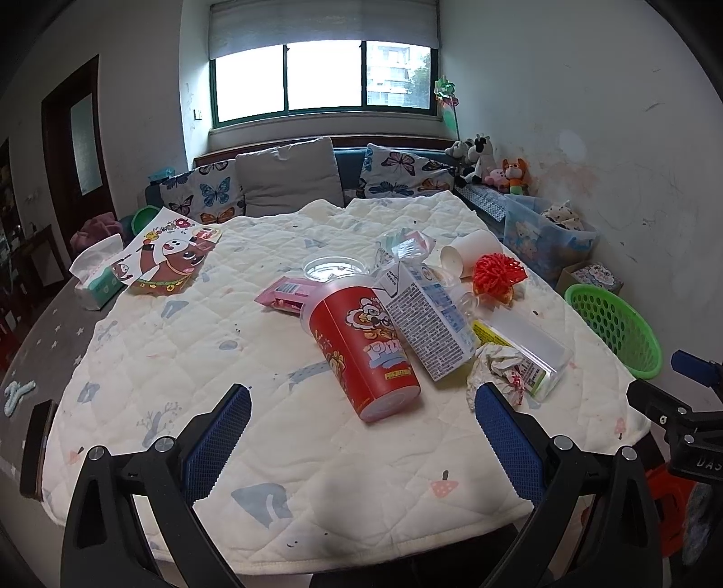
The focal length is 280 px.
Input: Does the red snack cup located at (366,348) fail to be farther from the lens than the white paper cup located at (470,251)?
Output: yes
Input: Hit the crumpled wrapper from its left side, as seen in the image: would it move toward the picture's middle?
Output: no
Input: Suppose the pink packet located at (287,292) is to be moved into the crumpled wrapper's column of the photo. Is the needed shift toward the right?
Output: yes
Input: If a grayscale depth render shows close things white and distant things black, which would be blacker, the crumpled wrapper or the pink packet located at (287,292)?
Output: the pink packet
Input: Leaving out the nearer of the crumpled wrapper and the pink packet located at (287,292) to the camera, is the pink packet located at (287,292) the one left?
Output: yes
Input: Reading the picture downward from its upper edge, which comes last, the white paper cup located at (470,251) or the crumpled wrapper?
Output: the crumpled wrapper
